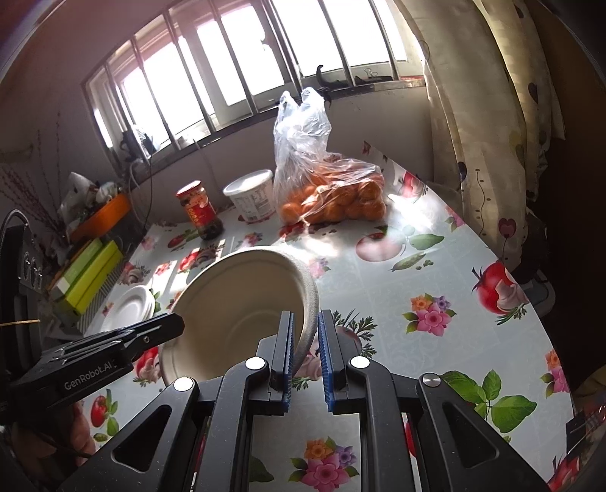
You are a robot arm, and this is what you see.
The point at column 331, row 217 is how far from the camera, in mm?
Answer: Somewhere near 404 millimeters.
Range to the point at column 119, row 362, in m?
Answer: About 0.085 meters from the camera.
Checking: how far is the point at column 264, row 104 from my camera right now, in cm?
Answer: I'd estimate 56.7 centimeters.
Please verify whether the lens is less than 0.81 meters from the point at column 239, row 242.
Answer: yes
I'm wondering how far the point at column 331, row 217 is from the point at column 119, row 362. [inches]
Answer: It's about 14.7 inches.
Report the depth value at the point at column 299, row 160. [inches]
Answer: Roughly 15.7 inches from the viewpoint.
